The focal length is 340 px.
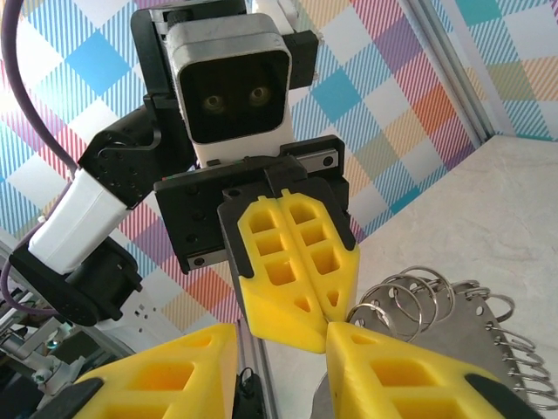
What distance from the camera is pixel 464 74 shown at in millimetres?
768

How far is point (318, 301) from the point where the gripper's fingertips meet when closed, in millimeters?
36

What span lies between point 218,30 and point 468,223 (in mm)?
644

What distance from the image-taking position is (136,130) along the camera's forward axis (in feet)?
0.876

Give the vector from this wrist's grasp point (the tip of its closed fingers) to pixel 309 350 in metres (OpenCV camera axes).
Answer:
(0.012, 0.017, 0.034)

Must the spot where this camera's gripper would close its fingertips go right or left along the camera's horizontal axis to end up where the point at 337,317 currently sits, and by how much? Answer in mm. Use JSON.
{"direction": "right", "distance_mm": 21}

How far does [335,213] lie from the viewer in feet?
0.486

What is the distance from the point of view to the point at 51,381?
1.238 meters

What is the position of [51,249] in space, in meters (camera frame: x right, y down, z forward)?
(-0.244, 0.042, 0.370)

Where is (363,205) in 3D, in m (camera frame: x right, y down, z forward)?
(0.220, -0.013, 0.855)

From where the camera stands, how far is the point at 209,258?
0.620 ft

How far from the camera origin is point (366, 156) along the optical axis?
819mm

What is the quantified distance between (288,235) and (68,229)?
30.6 centimetres

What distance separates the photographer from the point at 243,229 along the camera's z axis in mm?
141

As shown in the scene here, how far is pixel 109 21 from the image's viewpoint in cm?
65.1

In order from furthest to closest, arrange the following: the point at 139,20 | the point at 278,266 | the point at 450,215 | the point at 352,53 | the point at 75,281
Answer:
the point at 352,53, the point at 450,215, the point at 75,281, the point at 139,20, the point at 278,266

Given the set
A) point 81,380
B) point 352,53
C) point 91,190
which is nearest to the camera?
point 81,380

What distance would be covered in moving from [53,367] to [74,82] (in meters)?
1.108

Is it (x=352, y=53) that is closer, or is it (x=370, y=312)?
(x=370, y=312)

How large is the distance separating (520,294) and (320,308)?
48.2 cm

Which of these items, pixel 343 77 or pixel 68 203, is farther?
pixel 343 77

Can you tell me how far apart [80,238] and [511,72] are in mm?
783

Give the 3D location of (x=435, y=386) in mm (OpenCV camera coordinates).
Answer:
(29, 31, 60)

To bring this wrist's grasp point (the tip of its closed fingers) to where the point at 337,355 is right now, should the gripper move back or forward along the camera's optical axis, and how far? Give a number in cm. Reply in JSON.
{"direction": "back", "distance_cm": 1.7}

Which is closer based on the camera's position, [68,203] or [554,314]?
[68,203]

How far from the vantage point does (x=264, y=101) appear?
0.139 meters

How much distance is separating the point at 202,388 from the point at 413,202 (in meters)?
0.808
